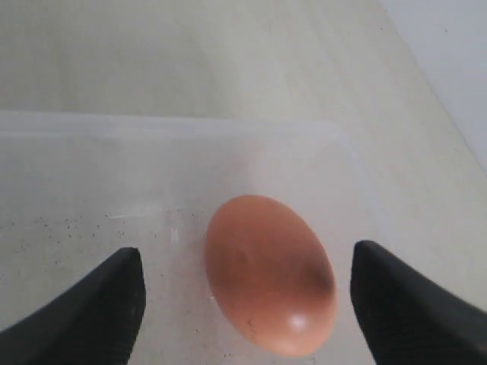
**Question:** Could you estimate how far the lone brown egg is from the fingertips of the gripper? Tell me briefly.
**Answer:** Around 0.8 cm, I'd say.

